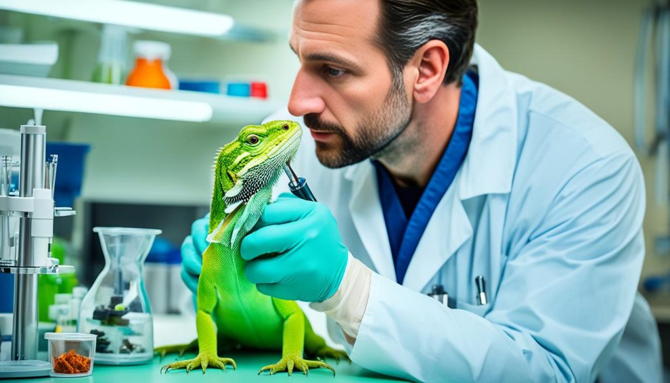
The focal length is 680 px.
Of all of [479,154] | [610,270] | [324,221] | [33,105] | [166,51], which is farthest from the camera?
[166,51]

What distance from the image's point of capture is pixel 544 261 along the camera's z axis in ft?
4.68

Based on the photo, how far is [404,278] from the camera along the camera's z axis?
167 cm

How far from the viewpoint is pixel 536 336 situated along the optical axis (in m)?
1.35

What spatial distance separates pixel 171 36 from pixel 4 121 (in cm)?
134

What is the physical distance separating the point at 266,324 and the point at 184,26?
1601mm

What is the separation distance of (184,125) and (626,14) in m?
2.36

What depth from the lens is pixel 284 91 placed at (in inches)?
129

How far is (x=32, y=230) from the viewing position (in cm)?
111

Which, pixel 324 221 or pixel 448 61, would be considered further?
pixel 448 61

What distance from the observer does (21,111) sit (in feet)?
6.97

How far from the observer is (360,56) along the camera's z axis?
5.19ft

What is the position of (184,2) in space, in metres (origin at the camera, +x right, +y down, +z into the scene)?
(-0.66, -0.83, 3.01)

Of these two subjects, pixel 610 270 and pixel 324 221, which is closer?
pixel 324 221

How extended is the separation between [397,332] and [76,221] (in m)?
2.03

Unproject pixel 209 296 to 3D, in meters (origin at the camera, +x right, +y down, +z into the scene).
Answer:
(-0.22, 0.19, 1.21)

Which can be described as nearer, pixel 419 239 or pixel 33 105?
pixel 419 239

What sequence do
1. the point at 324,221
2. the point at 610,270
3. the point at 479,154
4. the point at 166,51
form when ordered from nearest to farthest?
the point at 324,221, the point at 610,270, the point at 479,154, the point at 166,51

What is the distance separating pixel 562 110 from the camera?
5.68ft

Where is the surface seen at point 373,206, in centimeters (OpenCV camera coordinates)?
(10, 4, 178)

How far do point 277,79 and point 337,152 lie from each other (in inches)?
68.8

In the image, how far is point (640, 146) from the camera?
3.50 meters

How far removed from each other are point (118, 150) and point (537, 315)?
2.18m
